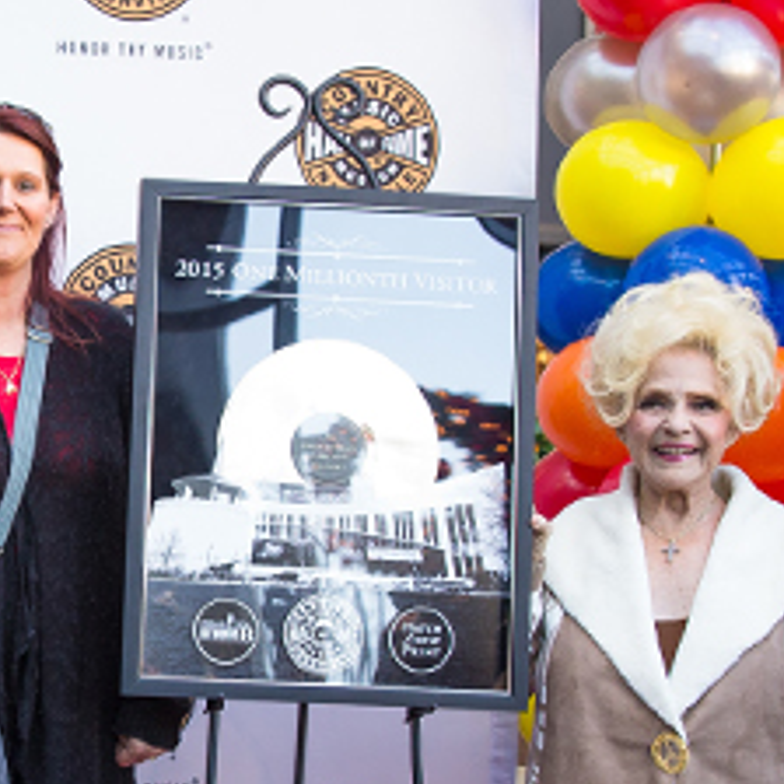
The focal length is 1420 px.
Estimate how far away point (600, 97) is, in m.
2.699
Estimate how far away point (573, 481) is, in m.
2.739
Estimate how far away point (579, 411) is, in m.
2.568
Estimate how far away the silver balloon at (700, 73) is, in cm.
242.8
